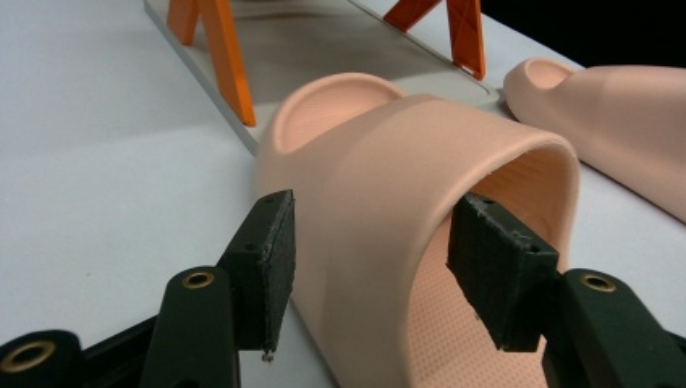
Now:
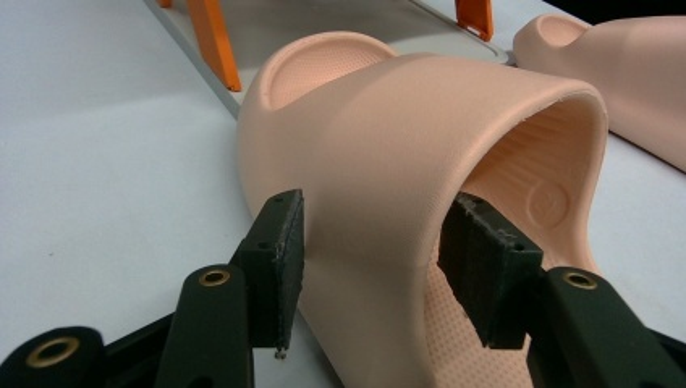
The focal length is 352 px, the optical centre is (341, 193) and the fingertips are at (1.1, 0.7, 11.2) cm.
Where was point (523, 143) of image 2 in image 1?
[502, 183]
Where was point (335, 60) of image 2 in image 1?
[346, 100]
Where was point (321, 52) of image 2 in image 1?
[333, 93]
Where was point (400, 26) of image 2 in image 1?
[401, 64]
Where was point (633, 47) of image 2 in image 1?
[611, 93]
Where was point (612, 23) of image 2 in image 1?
[593, 69]
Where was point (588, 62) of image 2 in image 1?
[571, 104]
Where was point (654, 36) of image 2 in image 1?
[629, 84]
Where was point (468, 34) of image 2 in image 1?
[462, 73]
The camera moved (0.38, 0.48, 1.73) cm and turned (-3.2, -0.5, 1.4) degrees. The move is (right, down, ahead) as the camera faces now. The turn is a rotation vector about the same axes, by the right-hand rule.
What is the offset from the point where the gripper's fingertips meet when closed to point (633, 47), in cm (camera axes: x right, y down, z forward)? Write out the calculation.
In image 1: (611, 93)
Lens distortion: small
Corrected for the turn = (611, 93) rotated by (3.2, 0.5, -1.4) degrees = (618, 64)
Shift in y = 64 − 47 = 17 px
Pixels from centre = 64 − 193 = -129 px
Depth = (focal length × move down − pixels from centre × move ahead) ÷ shift = (352 × 0.48 − (-129) × 1.73) ÷ 17 = (168.96 − (-223.17)) ÷ 17 = 392.13 ÷ 17 = 23.1 cm
Right of the camera ≈ 19.4 cm
Down from the camera ≈ -9.7 cm
Offset = (right, down, depth) − fingertips = (19.4, -9.7, 23.1) − (1.1, 0.7, 11.2) = (18.3, -10.4, 11.9) cm
If I closed now, would that point be between the fingertips? no
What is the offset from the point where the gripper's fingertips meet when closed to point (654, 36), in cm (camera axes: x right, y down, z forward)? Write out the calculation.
In image 1: (629, 84)
Lens distortion: small
Corrected for the turn = (629, 84) rotated by (3.2, 0.5, -1.4) degrees = (637, 54)
Shift in y = 54 − 36 = 18 px
Pixels from centre = 54 − 193 = -139 px
Depth = (focal length × move down − pixels from centre × move ahead) ÷ shift = (352 × 0.48 − (-139) × 1.73) ÷ 18 = (168.96 − (-240.47)) ÷ 18 = 409.43 ÷ 18 = 22.7 cm
Right of the camera ≈ 20.4 cm
Down from the camera ≈ -10.2 cm
Offset = (right, down, depth) − fingertips = (20.4, -10.2, 22.7) − (1.1, 0.7, 11.2) = (19.3, -10.9, 11.5) cm
If I closed now, would that point be between the fingertips? no
